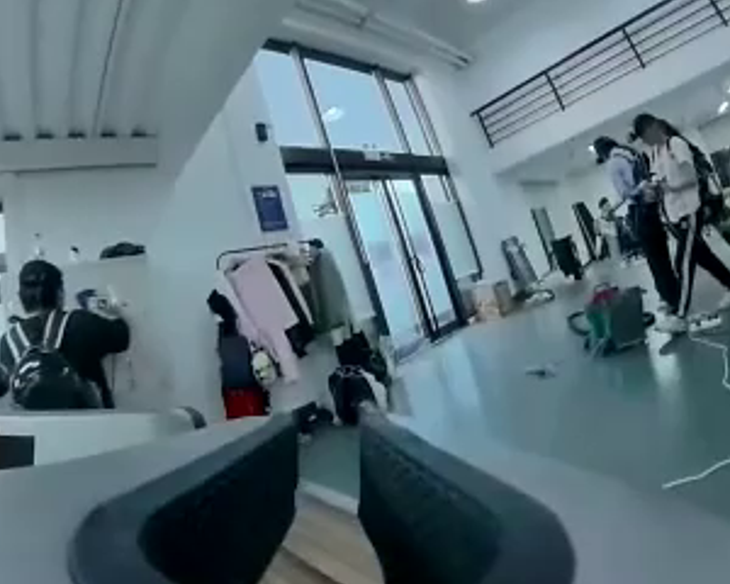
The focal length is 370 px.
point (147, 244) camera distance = 2.4 meters
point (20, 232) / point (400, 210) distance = 3.9 meters
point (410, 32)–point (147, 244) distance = 4.4 meters
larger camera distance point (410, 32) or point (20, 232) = Point (410, 32)
